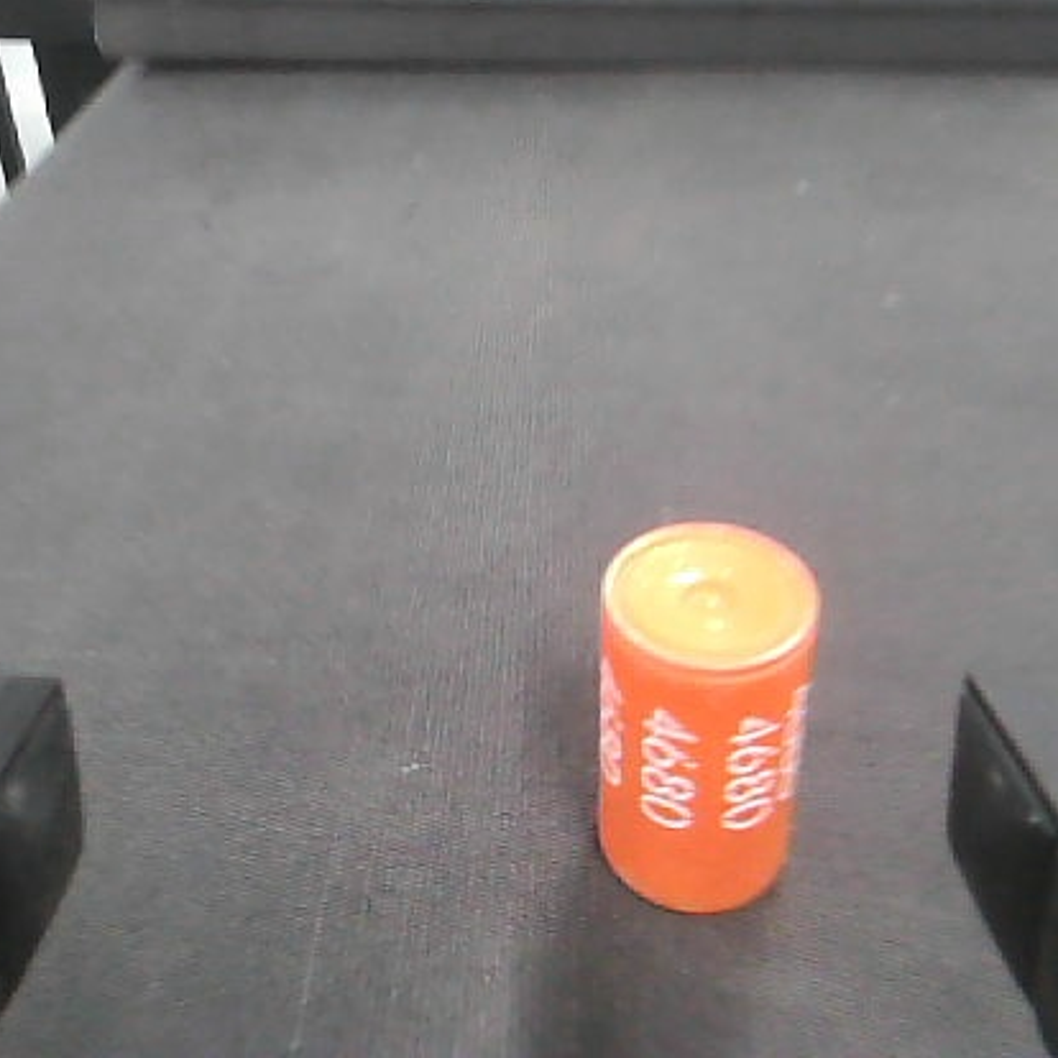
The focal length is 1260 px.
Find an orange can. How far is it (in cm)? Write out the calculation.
Location: (711, 622)
Edge pixels: (706, 911), (711, 525)
Size in pixels = √((711 − 706)² + (911 − 525)²) = 386 px
Physical size ≈ 8.9 cm
Depth = focal length × physical size ÷ size in pixels = 1260 × 8.9 ÷ 386 = 29.1 cm
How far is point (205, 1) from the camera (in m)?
0.76
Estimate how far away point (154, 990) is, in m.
0.28
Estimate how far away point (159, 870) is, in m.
0.31
